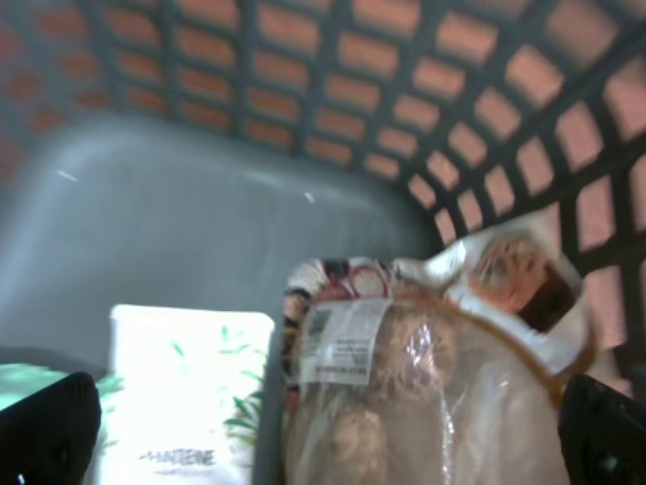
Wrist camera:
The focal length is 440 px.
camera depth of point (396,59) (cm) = 18.2
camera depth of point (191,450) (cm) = 20.6
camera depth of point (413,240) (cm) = 26.0
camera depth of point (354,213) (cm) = 26.4
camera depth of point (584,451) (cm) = 7.5
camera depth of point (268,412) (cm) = 22.0
